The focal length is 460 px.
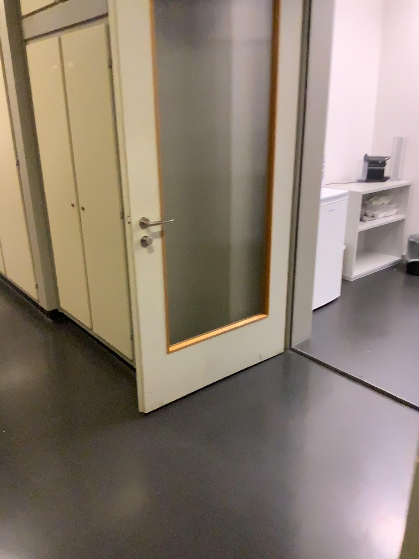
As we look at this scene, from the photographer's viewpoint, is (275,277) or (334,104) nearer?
(275,277)

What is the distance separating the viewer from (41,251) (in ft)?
10.8

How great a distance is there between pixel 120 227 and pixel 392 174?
9.98ft

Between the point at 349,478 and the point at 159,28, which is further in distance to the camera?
the point at 159,28

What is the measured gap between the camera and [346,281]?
3.99m

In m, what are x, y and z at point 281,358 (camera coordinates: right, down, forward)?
(0.45, 0.53, 2.87)

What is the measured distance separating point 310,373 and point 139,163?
1.53m

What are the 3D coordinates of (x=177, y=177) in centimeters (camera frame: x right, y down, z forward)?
(-17, -53, 253)

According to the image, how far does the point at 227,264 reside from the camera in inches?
103

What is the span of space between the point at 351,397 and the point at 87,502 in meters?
1.40

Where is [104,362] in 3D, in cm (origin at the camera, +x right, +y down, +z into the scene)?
(-63, 54, 282)

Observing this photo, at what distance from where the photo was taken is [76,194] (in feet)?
8.87

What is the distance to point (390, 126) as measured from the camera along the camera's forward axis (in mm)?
4262

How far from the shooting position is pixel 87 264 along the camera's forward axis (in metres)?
2.81

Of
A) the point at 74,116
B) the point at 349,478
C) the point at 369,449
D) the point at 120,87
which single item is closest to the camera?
the point at 120,87

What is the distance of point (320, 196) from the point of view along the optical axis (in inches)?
121

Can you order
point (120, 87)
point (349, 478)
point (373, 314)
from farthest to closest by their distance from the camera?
1. point (373, 314)
2. point (349, 478)
3. point (120, 87)

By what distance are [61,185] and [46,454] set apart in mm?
1576

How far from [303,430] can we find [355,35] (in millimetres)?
3459

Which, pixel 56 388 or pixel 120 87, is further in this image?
pixel 56 388

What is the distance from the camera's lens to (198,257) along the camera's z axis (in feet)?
8.69

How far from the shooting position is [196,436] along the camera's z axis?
218 cm

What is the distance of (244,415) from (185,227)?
1.06 meters
